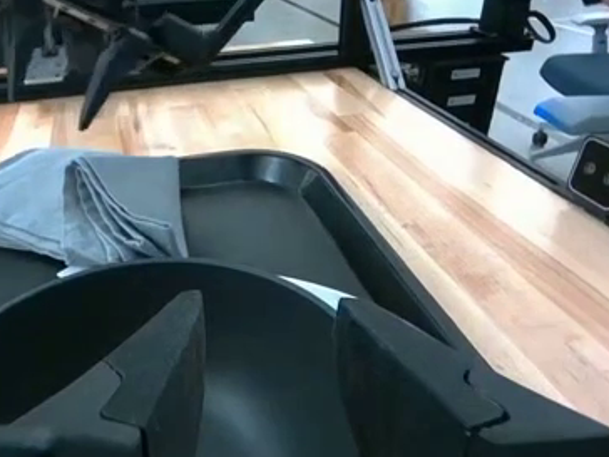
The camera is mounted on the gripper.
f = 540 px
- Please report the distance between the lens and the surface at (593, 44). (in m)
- Around 2.731 meters.
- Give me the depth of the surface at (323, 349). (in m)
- Around 0.211 meters.
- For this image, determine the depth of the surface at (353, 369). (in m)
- Around 0.096 meters.
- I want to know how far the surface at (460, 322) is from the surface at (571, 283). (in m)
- Around 0.088 meters.
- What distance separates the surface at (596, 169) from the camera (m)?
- Around 0.434 meters.
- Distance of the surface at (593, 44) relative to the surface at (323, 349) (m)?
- Around 2.985 meters.
